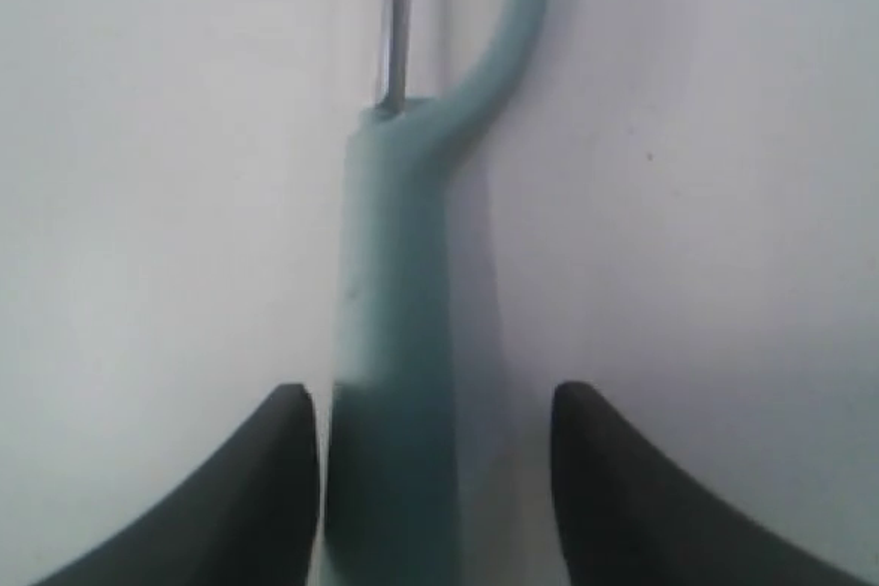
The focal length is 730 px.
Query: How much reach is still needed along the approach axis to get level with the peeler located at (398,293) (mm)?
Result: 9 mm
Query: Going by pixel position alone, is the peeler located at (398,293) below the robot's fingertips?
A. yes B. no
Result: B.
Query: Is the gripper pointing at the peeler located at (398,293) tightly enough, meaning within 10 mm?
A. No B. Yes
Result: A.
